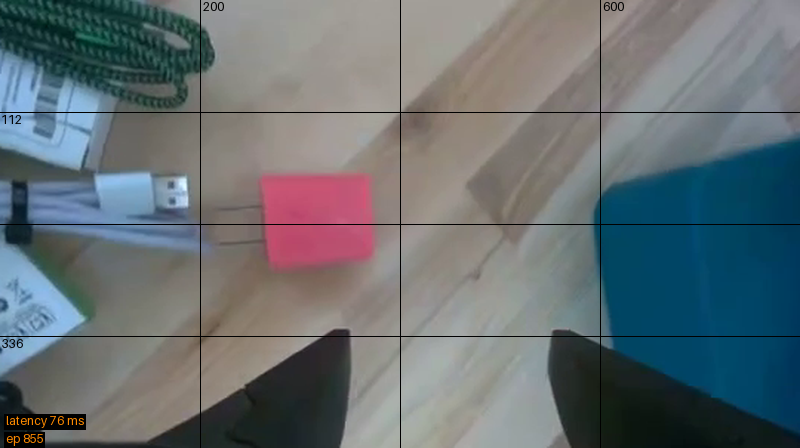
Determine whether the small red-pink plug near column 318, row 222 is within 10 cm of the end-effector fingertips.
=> yep
